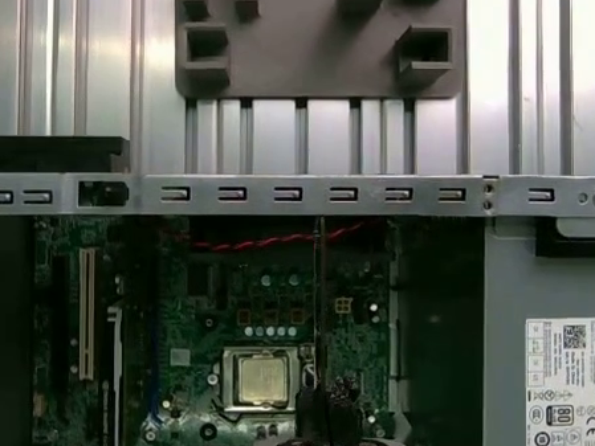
<question>How long would a straight line from pixel <80, 179> to pixel <20, 90> be?
A. 0.11 metres
B. 0.21 metres
C. 0.06 metres
D. 0.39 metres</question>
<answer>B</answer>
<question>Need depth of pixel <101, 406> from the camera.
A. 0.20 metres
B. 0.29 metres</question>
<answer>B</answer>
<question>Which object, pixel <325, 216> or pixel <20, 90>, has more distance to the camera?
A. pixel <325, 216>
B. pixel <20, 90></question>
<answer>B</answer>
<question>What's the distance to pixel <80, 179> from the camera position?
A. 0.02 metres
B. 0.09 metres
C. 0.04 metres
D. 0.20 metres</question>
<answer>D</answer>
<question>Of the two, pixel <589, 342> and pixel <427, 158>, which one is farther back?
A. pixel <427, 158>
B. pixel <589, 342></question>
<answer>A</answer>
<question>Checking: how far is pixel <562, 326> from my camera right now?
A. 0.23 metres
B. 0.68 metres
C. 0.13 metres
D. 0.40 metres</question>
<answer>A</answer>
<question>How long would a straight line from pixel <589, 342> to pixel <427, 158> be?
A. 0.18 metres
B. 0.09 metres</question>
<answer>A</answer>
